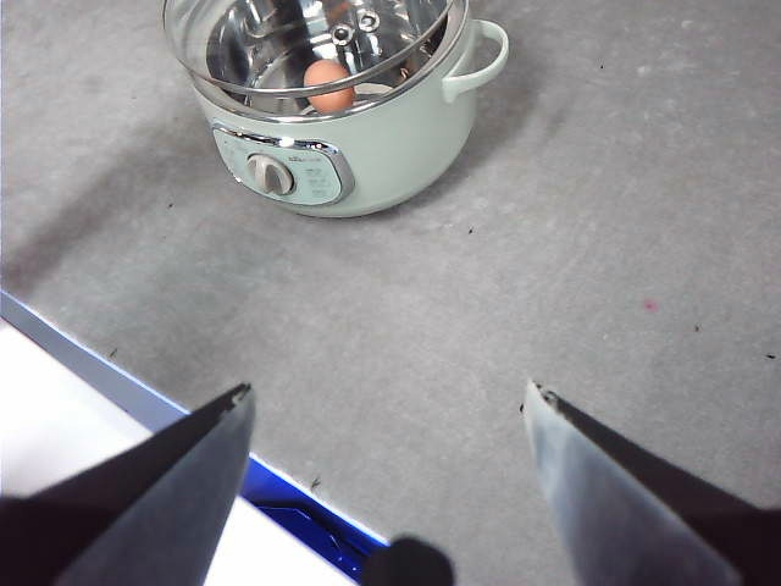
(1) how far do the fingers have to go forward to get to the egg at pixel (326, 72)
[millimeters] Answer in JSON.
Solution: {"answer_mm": 411}
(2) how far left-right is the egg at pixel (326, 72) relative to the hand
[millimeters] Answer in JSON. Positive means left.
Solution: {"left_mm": 64}
